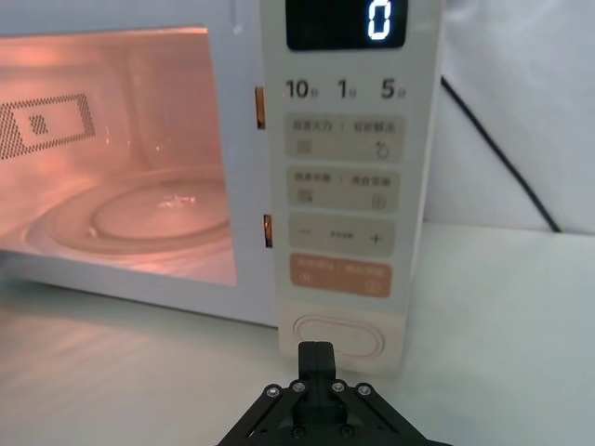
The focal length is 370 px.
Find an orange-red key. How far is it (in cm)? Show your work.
Position in the image: (340, 275)
Edge pixels: (290, 268), (391, 282)
Span in the image = √((391 - 290)² + (282 - 268)²) = 102 px
True span ≈ 5.9 cm
Distance from the camera = focal length × true span / span in the image = 370 × 5.9 / 102 = 21.4 cm
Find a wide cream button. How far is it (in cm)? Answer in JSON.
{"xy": [340, 336], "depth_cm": 23.5}
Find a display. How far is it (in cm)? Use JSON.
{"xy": [346, 21], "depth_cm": 15.9}
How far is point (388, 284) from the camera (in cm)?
20.9
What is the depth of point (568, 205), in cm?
43.8
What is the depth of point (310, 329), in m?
0.239
